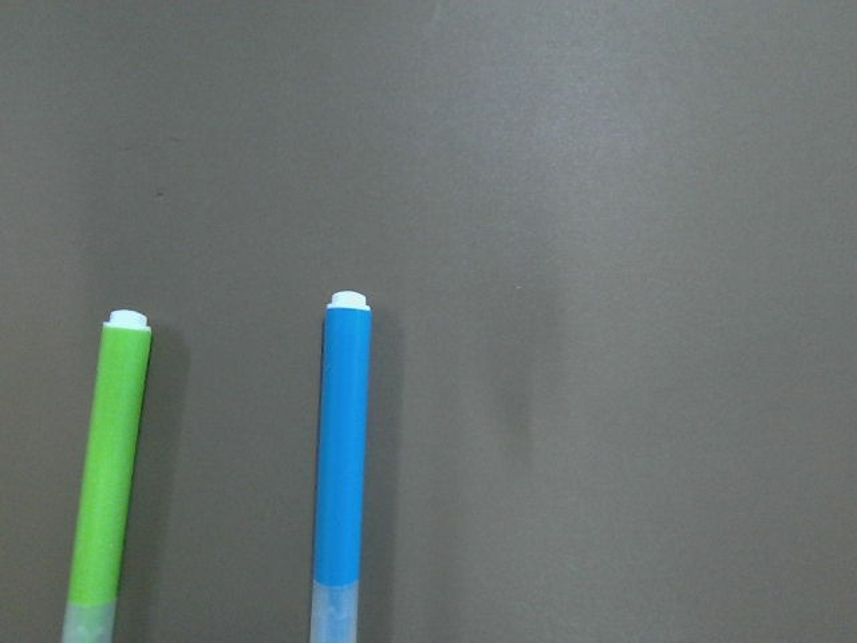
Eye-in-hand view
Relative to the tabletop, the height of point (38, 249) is 0.0 cm.
